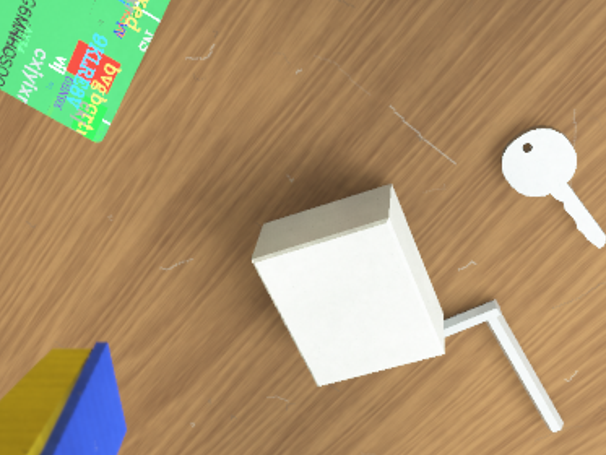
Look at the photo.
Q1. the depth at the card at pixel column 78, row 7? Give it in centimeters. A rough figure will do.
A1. About 31 centimeters.

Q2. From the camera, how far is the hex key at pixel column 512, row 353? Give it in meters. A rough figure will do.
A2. About 0.35 meters.

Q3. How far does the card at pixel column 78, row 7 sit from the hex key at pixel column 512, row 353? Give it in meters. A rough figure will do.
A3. About 0.22 meters.

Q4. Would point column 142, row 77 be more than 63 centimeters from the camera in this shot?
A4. No.

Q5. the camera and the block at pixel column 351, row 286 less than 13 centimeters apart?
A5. No.

